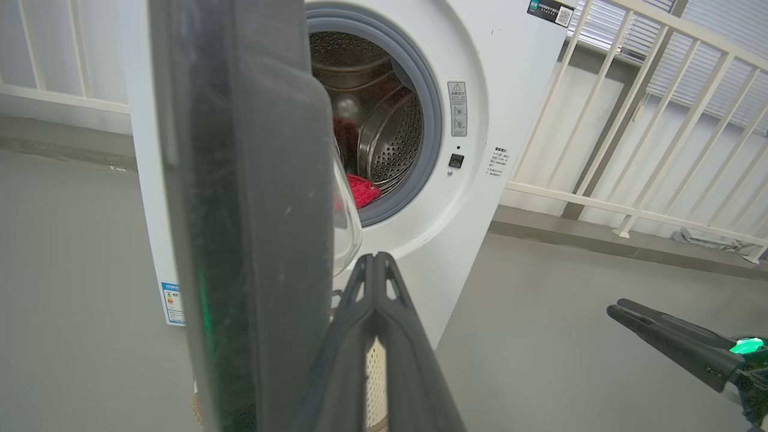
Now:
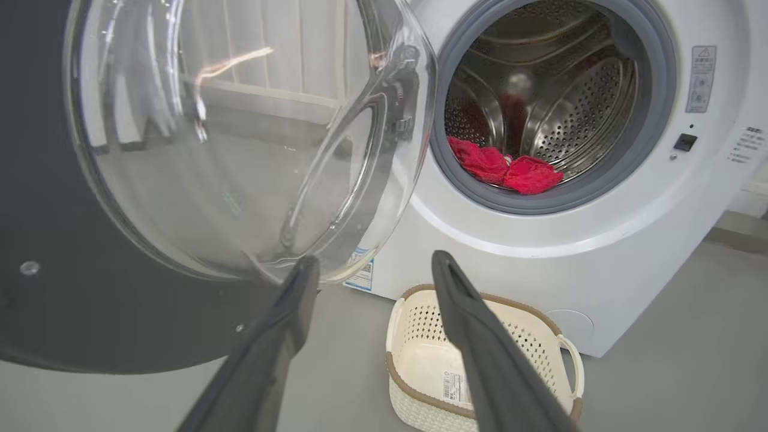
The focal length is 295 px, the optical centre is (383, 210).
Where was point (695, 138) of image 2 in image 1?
[462, 157]
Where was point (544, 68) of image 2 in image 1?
[368, 95]
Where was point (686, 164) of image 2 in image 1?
[460, 178]
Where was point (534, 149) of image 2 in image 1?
[370, 168]
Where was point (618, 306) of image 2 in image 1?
[435, 303]
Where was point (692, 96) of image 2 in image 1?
[454, 123]
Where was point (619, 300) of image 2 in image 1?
[434, 297]
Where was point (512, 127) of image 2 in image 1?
[349, 147]
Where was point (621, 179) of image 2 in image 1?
[415, 193]
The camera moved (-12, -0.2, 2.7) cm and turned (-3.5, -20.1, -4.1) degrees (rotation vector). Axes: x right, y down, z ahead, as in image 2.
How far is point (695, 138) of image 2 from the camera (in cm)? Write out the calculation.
Same point in image 1: (462, 157)
Lens distortion: too large to triangulate
Depth by eye ≈ 36.1 cm
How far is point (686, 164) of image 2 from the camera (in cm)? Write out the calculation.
Same point in image 1: (460, 178)
Lens distortion: too large to triangulate
Depth by eye ≈ 37.7 cm
